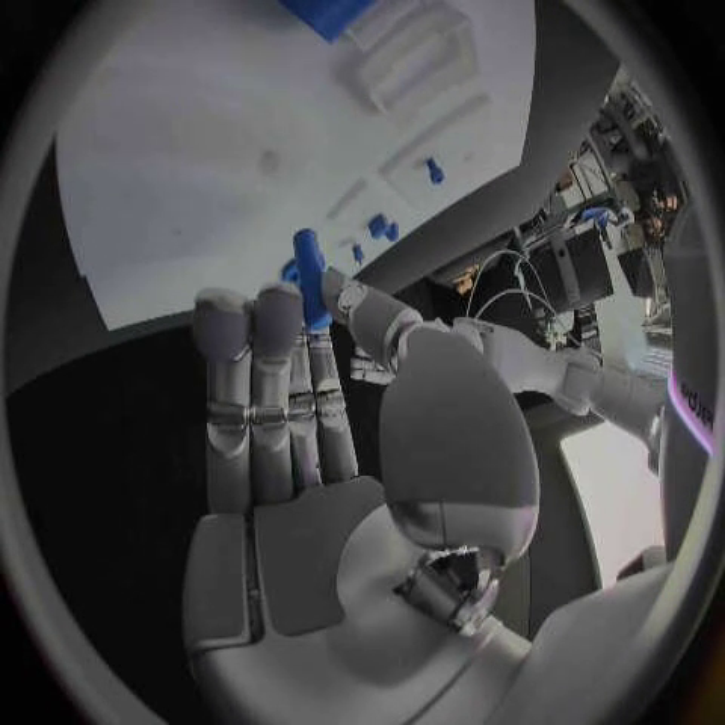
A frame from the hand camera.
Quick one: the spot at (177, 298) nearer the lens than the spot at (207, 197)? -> no
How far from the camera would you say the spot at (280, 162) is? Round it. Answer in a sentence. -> From the look of it, the spot at (280, 162) is 10 cm from the camera.
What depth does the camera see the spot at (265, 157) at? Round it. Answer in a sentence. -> Looking through the camera, the spot at (265, 157) is about 9 cm away.
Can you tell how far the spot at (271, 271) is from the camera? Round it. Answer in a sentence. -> From the look of it, the spot at (271, 271) is 23 cm from the camera.
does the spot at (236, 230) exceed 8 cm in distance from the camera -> yes
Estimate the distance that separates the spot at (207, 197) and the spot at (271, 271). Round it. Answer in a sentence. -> The straight-line distance between the spot at (207, 197) and the spot at (271, 271) is 14 cm.
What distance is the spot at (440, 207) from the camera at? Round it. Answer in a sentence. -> Relative to the camera, the spot at (440, 207) sits at a depth of 25 cm.
